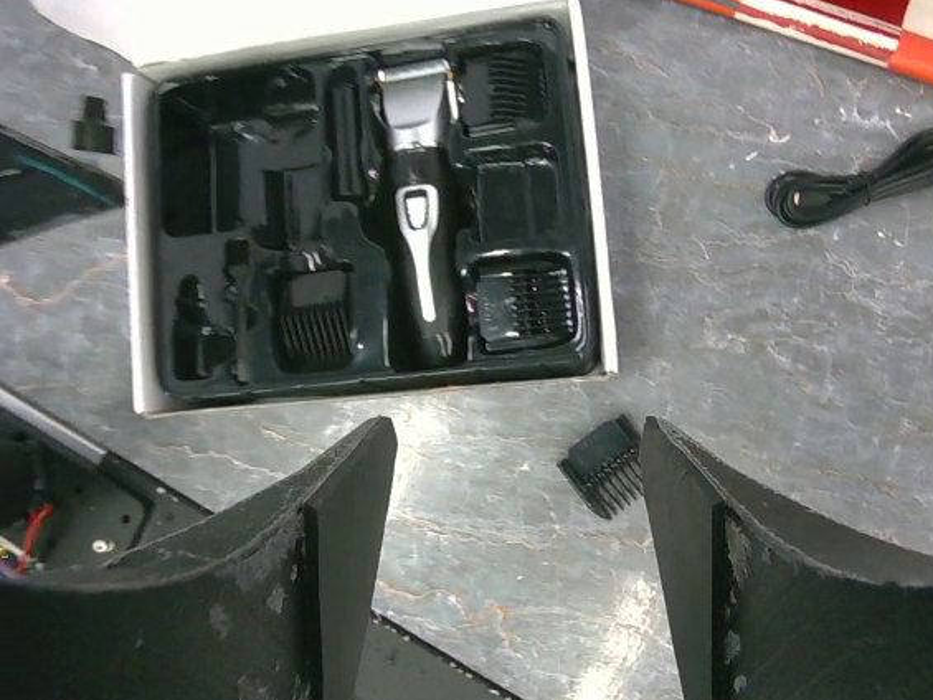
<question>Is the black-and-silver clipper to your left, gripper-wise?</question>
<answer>Yes.</answer>
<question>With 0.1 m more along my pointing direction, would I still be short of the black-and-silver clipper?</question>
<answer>Yes.</answer>
